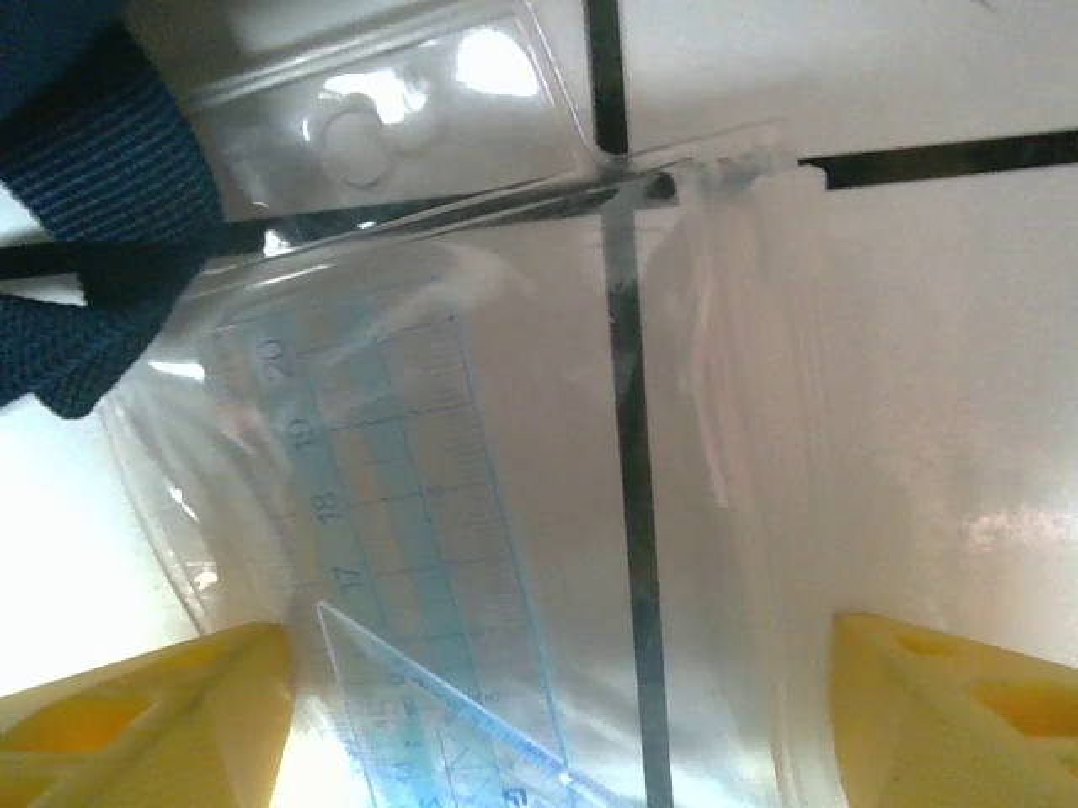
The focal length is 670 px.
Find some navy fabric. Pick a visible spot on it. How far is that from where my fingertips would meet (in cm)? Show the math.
Where the fingertips would meet: pixel (553, 656), depth ≈ 9.3 cm
Navy fabric: pixel (98, 155), depth ≈ 7.4 cm
Ahead = object depth - fingertip depth = 7.4 - 9.3 = -1.9 cm
Right of the fingertips ≈ -5.2 cm
Down from the fingertips ≈ -6.3 cm
Straight-line distance = sqrt(ahead^2 + right^2 + down^2) = sqrt((-1.9)^2 + (-5.2)^2 + (-6.3)^2) = 8.4 cm
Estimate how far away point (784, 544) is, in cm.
8.7
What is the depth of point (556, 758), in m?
0.098
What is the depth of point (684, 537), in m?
0.087
